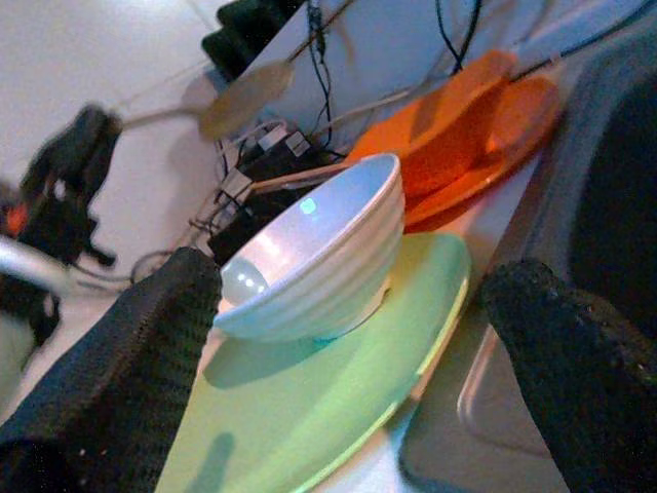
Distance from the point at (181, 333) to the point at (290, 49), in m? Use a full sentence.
The distance separating the point at (290, 49) and the point at (181, 333) is roughly 0.641 metres.
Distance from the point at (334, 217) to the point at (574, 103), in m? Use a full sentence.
The distance separating the point at (574, 103) and the point at (334, 217) is roughly 0.220 metres.
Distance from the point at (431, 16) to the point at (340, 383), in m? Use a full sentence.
The distance separating the point at (340, 383) and the point at (431, 16) is roughly 0.448 metres.
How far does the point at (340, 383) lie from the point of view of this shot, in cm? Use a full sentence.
In this image, the depth of the point at (340, 383) is roughly 21.5 centimetres.
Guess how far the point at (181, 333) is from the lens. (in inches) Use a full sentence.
The camera is separated from the point at (181, 333) by 3.1 inches.
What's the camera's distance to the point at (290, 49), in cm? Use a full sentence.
From where the picture was taken, the point at (290, 49) is about 63.6 centimetres away.
